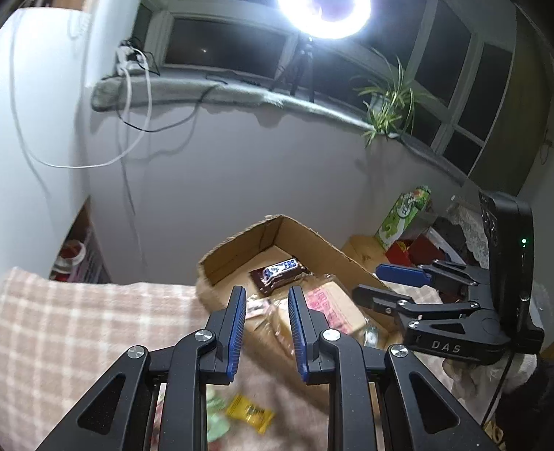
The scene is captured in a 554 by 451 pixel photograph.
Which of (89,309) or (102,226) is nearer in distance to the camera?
(89,309)

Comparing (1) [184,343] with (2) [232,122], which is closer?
(1) [184,343]

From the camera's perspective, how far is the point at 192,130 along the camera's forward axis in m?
0.482

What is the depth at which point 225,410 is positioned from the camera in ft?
0.528

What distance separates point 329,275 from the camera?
291 millimetres

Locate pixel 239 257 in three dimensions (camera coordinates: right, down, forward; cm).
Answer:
(-5.0, 4.3, 29.4)

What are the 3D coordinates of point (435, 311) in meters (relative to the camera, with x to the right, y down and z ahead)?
(0.106, 0.056, 0.114)

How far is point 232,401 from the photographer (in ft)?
0.560

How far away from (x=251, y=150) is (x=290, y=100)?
16.4 cm

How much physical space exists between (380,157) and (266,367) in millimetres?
699

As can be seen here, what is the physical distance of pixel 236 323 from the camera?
3.36 inches

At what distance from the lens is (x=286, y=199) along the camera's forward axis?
2.284 ft

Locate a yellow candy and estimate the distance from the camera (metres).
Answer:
[250, 418], 0.155 metres

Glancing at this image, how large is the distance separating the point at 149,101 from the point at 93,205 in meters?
0.365

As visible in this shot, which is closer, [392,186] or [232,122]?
[232,122]

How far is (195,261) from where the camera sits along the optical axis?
2.516 feet

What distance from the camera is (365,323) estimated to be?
249 mm

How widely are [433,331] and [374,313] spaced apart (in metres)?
0.215
